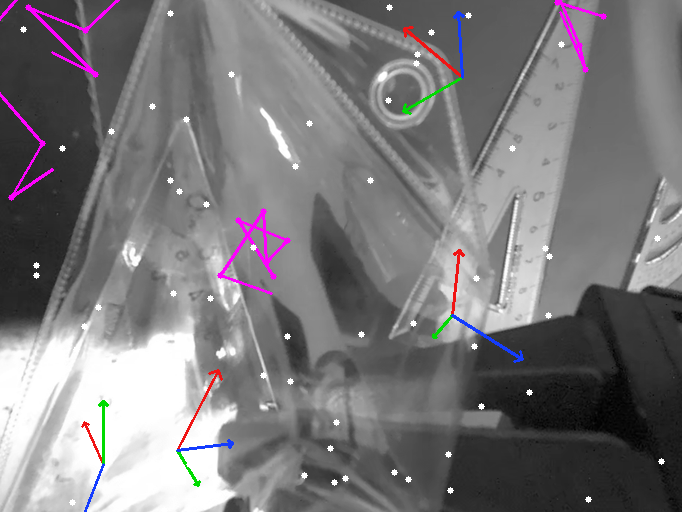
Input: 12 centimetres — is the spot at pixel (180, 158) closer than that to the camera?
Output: yep
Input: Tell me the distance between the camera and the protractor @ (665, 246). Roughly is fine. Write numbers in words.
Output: twenty-one centimetres
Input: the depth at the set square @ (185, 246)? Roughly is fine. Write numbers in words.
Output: ten centimetres
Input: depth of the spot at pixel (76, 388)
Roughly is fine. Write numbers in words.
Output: ten centimetres
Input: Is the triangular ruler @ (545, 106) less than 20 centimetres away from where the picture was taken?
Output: yep
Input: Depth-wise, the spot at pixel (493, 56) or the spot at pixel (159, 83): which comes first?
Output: the spot at pixel (159, 83)
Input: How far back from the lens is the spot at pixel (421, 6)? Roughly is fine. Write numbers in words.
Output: twelve centimetres
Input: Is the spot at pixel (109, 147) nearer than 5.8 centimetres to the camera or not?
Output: nope
